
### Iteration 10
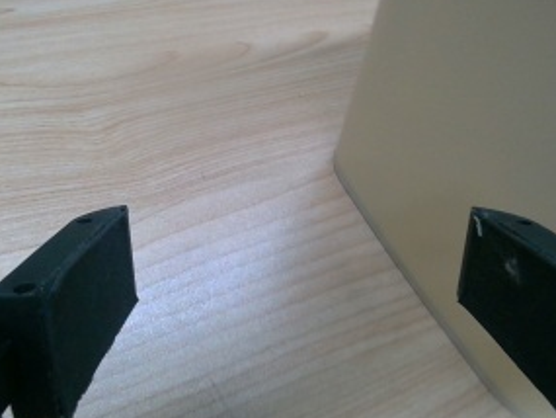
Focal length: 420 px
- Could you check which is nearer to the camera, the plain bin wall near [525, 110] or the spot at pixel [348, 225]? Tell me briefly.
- The plain bin wall near [525, 110], I think.

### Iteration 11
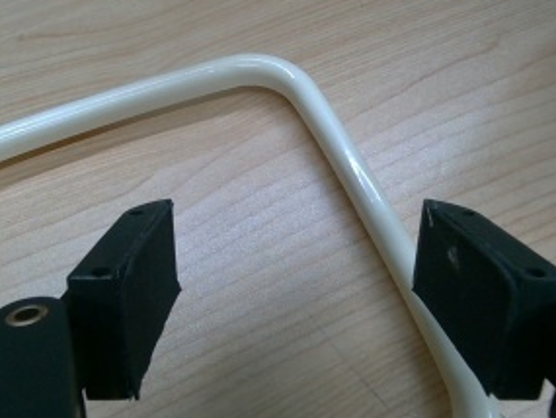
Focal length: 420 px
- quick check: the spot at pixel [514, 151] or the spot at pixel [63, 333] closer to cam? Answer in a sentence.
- The spot at pixel [63, 333] is closest.
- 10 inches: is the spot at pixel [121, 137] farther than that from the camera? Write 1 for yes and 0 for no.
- 0
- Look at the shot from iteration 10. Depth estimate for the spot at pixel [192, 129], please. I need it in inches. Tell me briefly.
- About 7.5 inches from the camera.
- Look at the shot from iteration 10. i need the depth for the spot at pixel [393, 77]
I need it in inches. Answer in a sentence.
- The camera is 5.1 inches from the spot at pixel [393, 77].

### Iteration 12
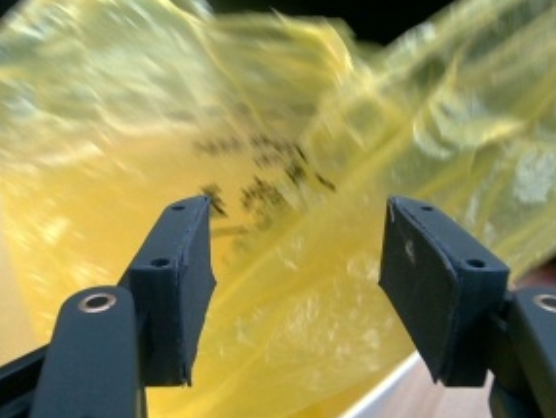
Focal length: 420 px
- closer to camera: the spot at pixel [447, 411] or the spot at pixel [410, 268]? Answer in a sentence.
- The spot at pixel [410, 268] is in front.
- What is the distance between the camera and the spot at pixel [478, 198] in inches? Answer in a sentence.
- The camera is 4.9 inches from the spot at pixel [478, 198].
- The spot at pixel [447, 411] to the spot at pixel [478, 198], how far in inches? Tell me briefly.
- Best guess: 9.6 inches.

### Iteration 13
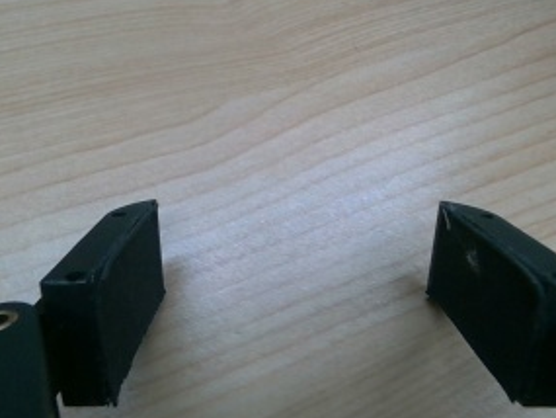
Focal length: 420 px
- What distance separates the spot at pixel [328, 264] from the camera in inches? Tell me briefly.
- Looks like 4.3 inches.
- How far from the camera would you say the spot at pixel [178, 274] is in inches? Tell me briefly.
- Approximately 4.1 inches.
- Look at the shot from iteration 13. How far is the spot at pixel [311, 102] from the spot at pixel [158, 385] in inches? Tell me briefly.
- Straight line: 3.6 inches.
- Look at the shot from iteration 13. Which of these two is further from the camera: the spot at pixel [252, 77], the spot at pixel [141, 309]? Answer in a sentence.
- The spot at pixel [252, 77] is further away.
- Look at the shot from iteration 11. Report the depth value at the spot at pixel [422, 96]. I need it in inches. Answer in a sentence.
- I'd estimate 6.8 inches.
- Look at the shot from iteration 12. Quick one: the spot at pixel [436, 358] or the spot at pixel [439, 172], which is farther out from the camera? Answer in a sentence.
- The spot at pixel [439, 172] is further.
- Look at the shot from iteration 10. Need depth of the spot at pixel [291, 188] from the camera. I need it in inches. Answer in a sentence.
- It's roughly 7.1 inches from the lens.
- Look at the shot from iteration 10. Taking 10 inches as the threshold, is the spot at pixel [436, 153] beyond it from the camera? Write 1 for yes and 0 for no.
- 0
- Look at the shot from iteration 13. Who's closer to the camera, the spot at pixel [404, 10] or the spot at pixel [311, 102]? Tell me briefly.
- Closer: the spot at pixel [311, 102]
